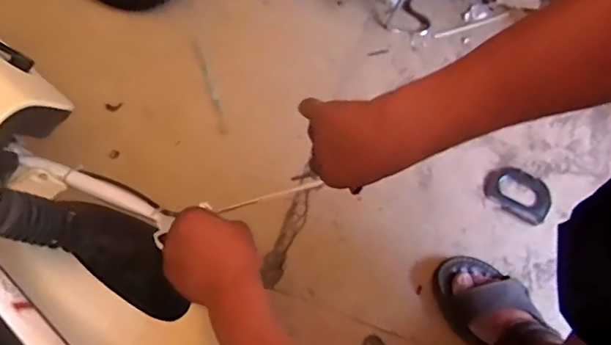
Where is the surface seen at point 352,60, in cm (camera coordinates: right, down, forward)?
(9.2, -21.8, 103.9)

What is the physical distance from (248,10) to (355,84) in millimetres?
276

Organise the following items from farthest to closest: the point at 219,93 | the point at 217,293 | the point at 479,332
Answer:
the point at 219,93 → the point at 479,332 → the point at 217,293

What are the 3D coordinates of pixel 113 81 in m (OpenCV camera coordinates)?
(-0.372, -0.175, 1.032)

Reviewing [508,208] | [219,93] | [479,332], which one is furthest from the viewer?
[219,93]

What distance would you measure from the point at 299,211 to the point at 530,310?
389 mm

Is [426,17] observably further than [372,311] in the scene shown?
Yes

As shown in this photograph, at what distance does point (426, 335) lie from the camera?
32.96 inches

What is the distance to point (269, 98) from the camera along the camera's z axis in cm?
100.8

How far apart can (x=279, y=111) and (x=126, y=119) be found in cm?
29.0

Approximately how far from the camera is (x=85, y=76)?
1033 mm

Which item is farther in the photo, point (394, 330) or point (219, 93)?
point (219, 93)

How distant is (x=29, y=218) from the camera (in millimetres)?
454

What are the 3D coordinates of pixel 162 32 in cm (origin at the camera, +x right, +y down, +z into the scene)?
(-28.6, -27.9, 106.3)

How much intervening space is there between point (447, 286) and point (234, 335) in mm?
464

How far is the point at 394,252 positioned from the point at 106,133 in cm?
56.6

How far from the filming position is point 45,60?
1042 millimetres

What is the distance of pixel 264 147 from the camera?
975 mm

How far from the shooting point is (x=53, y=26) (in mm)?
1072

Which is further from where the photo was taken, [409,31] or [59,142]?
[409,31]

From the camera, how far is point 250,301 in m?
0.476

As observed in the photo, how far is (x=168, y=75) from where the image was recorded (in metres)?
1.032

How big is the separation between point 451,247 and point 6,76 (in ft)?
2.297
